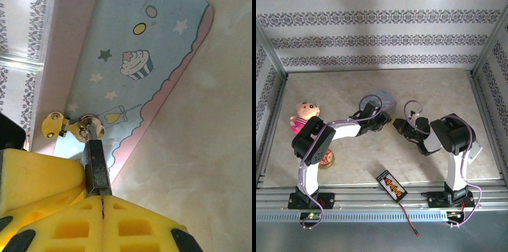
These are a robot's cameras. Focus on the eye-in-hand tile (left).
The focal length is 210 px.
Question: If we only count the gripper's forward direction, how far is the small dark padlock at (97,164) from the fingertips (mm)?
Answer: 17 millimetres

